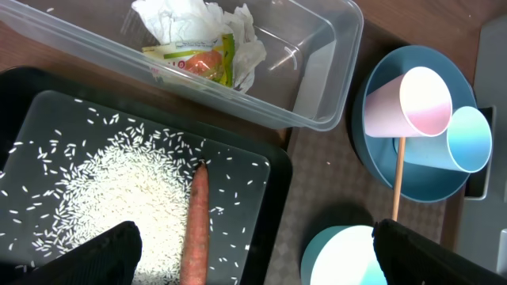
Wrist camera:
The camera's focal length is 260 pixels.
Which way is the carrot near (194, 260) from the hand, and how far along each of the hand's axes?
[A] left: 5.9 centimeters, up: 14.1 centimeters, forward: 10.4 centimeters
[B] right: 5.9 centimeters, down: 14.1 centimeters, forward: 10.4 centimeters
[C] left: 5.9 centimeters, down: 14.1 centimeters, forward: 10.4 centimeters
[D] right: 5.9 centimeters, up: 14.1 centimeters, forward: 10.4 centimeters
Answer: C
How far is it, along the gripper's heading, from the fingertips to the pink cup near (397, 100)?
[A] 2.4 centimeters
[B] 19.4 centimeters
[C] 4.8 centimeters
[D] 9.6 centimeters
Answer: B
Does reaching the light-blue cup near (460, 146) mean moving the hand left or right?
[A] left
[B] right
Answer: B
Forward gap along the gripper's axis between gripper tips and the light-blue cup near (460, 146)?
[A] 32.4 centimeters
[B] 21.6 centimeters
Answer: B
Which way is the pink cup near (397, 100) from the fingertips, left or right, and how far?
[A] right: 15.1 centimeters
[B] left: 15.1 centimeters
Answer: A
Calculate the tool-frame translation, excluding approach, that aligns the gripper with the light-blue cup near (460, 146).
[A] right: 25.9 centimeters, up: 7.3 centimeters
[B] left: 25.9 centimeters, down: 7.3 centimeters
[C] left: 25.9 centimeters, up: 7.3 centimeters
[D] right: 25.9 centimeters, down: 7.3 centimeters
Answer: D
